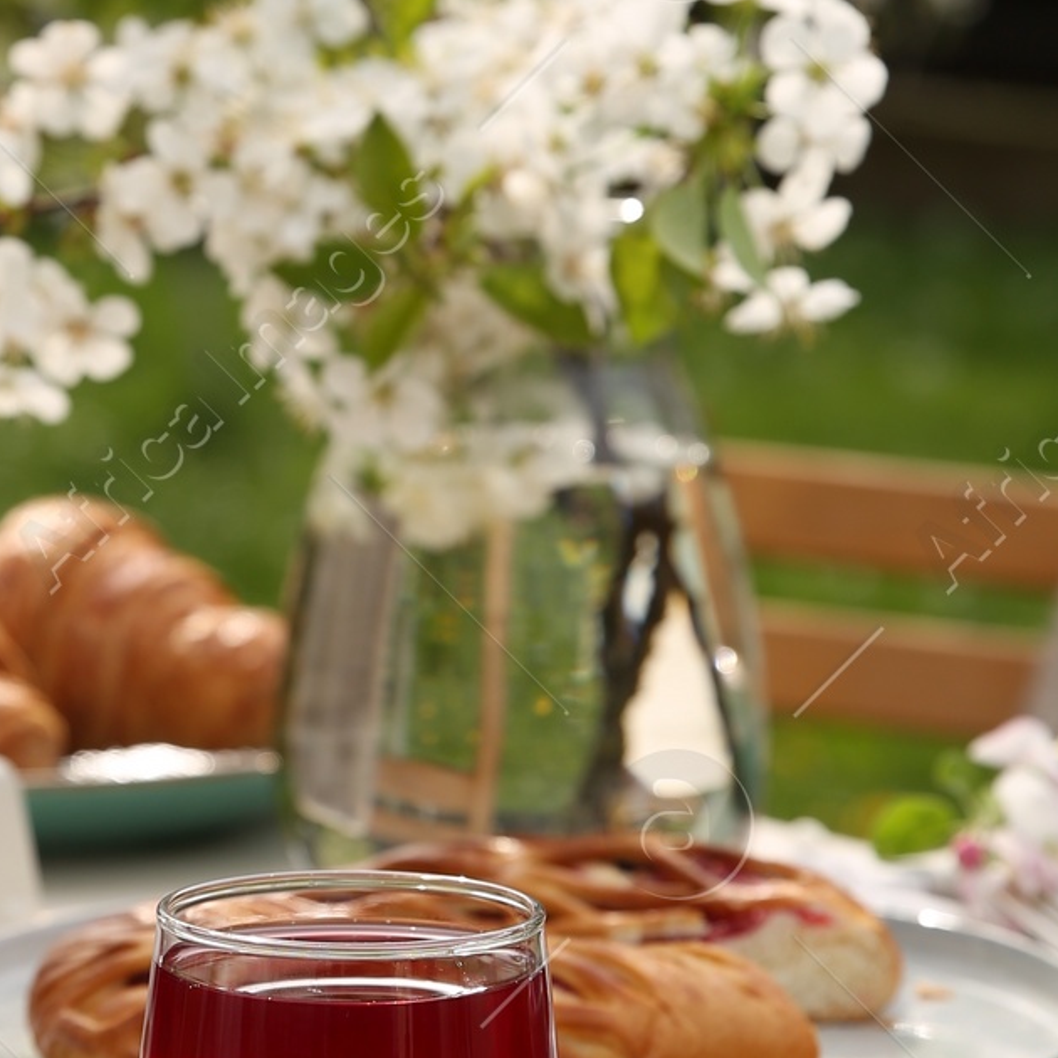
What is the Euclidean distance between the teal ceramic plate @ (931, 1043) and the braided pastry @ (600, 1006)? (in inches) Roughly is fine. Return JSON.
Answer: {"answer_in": 4}
